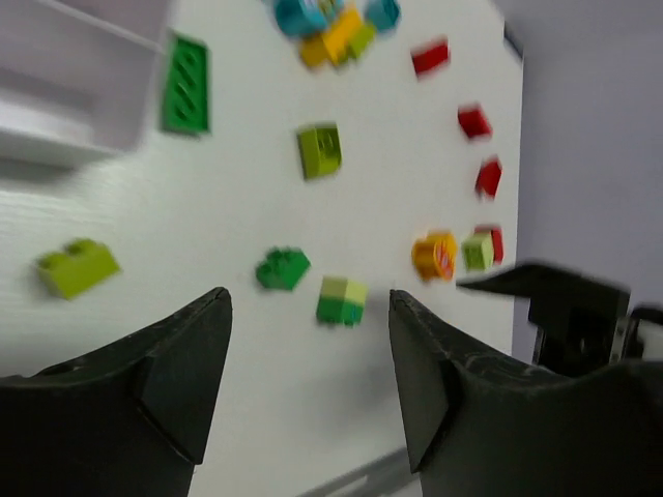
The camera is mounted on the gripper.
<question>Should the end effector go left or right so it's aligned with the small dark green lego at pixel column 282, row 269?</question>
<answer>Left.</answer>
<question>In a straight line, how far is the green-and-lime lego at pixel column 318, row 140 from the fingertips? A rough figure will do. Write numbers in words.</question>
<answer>Twenty-four centimetres.</answer>
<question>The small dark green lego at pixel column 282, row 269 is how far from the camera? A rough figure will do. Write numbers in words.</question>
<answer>Thirty-two centimetres.</answer>
